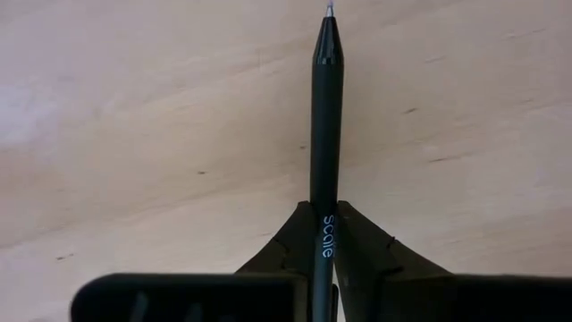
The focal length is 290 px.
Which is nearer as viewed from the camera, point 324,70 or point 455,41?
point 324,70

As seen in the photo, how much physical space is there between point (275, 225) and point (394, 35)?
0.318 ft

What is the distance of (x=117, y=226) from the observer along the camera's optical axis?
146 mm

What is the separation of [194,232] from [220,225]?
14mm

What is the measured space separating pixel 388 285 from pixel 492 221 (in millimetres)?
113

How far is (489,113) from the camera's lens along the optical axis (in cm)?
11.8

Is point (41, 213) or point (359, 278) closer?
point (359, 278)

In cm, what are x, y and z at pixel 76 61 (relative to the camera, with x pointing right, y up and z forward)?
(-9.0, 4.4, 12.2)

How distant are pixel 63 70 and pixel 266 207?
107 mm

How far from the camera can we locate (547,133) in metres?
0.119

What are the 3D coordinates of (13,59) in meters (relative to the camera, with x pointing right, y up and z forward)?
(-0.118, 0.045, 0.123)

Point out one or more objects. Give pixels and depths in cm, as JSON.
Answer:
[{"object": "slim black pen", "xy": [326, 116], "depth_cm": 9.2}]

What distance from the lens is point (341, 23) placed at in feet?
0.365

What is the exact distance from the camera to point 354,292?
0.069 m

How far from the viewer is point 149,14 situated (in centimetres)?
11.4

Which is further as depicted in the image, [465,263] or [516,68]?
[465,263]

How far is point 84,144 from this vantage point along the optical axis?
0.133 m

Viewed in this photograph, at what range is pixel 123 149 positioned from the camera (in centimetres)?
13.3
